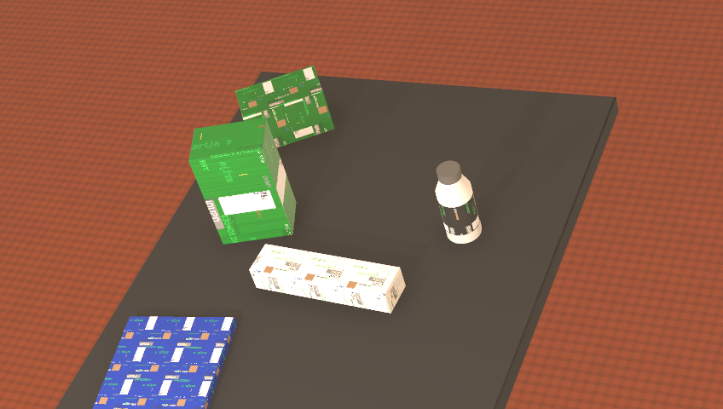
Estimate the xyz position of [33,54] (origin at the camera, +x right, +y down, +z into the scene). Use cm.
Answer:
(-78.2, -35.7, 371.3)

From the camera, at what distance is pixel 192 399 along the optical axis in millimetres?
1881

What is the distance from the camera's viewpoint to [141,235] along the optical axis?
3.157 meters

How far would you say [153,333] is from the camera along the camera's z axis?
197.6cm

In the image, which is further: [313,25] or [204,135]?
[313,25]

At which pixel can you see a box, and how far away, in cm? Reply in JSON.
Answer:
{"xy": [288, 106], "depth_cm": 216.0}

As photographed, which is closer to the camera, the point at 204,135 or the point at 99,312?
the point at 204,135

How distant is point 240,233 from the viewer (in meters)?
2.068

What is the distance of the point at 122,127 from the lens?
11.253 ft

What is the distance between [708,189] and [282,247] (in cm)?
115.9

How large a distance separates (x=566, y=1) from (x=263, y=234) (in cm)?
151.9

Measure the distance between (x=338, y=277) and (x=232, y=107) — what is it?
1.503 m

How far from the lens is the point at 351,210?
2075mm

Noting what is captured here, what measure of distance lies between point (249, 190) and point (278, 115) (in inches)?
7.43

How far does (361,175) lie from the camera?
2.121 metres

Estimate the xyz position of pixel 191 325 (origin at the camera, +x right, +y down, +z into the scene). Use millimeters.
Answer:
(-215, 154, 1971)

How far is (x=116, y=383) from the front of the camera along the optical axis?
1930 mm

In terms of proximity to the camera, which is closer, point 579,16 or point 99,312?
point 99,312
